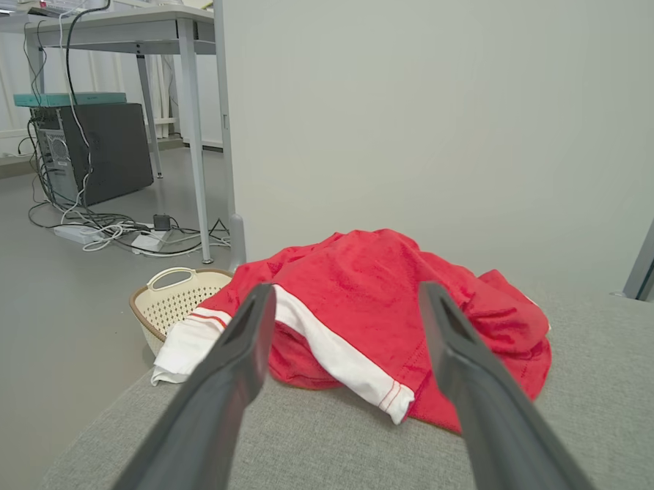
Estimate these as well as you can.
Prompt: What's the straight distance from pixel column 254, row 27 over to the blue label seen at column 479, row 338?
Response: blue label not visible

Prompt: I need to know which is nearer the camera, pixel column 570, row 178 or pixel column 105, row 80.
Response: pixel column 570, row 178

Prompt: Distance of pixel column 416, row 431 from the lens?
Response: roughly 0.233 m

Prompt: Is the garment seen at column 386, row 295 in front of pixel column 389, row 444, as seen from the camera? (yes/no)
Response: no

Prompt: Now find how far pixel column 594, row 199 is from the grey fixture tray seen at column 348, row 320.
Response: grey fixture tray not visible

